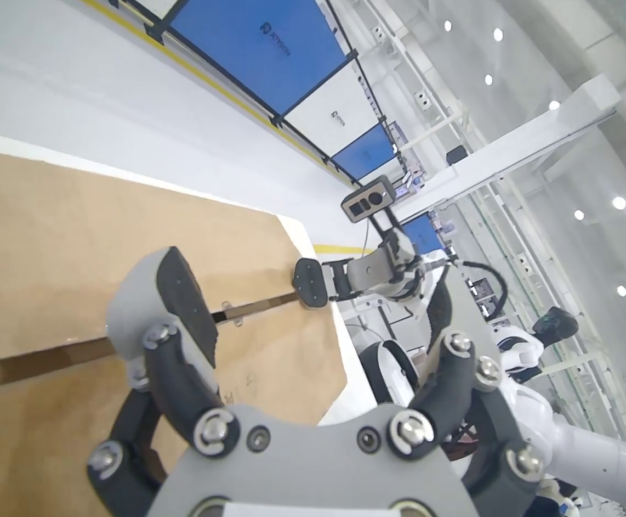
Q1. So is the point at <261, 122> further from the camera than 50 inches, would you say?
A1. Yes

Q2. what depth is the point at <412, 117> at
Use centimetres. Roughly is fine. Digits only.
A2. 551

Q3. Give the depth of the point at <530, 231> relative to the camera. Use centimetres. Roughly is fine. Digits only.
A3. 564

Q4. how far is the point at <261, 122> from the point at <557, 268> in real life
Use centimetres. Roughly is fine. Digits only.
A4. 657

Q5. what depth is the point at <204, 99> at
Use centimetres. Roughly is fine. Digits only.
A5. 195

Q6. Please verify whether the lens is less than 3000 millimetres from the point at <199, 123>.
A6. Yes

